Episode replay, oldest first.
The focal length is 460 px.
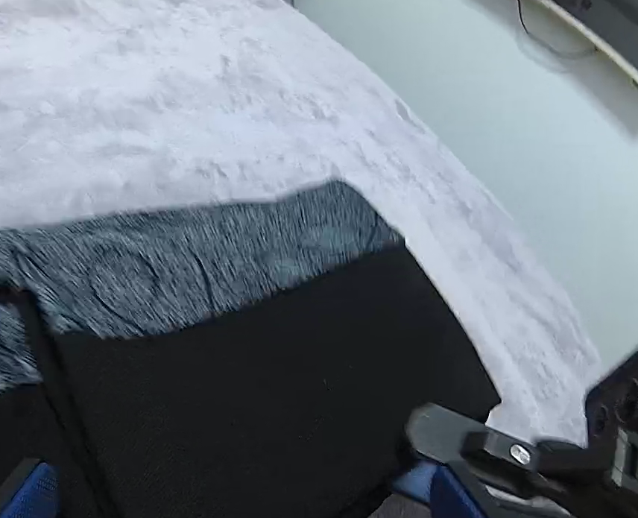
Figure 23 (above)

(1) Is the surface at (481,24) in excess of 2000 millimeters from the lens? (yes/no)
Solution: No.
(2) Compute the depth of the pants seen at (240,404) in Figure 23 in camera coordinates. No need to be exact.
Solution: 164 millimeters.
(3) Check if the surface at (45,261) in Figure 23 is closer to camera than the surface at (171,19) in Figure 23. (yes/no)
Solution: Yes.
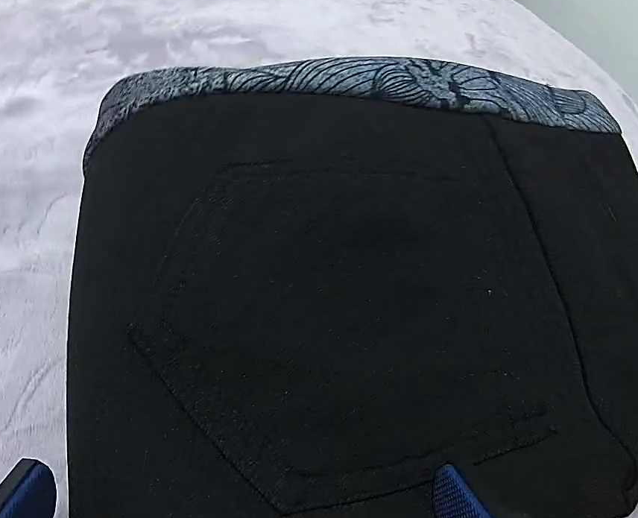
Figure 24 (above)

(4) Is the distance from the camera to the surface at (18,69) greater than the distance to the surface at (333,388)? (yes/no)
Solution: Yes.
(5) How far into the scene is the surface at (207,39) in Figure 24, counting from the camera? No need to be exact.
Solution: 377 millimeters.
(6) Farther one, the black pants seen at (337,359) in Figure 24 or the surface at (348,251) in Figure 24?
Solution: The surface at (348,251) in Figure 24.
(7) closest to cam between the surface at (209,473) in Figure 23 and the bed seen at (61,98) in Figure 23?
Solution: The surface at (209,473) in Figure 23.
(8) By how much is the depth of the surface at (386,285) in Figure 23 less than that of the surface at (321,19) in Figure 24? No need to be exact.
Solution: 201 millimeters.
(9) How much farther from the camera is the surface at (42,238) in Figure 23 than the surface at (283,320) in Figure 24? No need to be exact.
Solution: 29 millimeters.
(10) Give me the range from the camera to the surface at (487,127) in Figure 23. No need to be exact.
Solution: 1234 millimeters.
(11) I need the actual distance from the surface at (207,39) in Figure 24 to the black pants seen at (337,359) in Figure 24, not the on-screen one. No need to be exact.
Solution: 348 millimeters.
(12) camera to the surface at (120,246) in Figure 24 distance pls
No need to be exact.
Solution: 145 millimeters.
